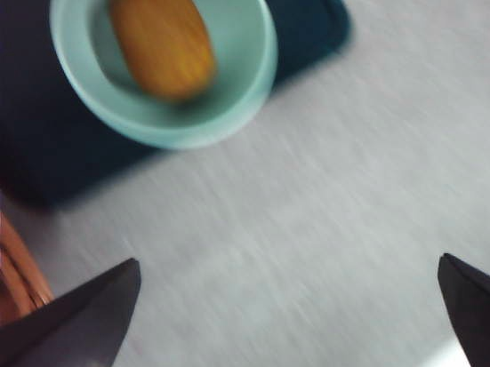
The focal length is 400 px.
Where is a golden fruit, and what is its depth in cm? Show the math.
Position in the image: (162, 38)
Edge pixels: (123, 54), (205, 24)
Size in pixels = sqrt((205 - 123)**2 + (54 - 24)**2) = 87 px
True size ~ 5.5 cm
Distance from the camera = focal length * true size / size in pixels = 400 * 5.5 / 87 = 25.3 cm
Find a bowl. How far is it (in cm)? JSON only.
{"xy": [251, 90], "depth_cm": 26.1}
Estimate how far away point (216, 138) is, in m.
0.30
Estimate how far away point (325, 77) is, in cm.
32.6
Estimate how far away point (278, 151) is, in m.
0.32
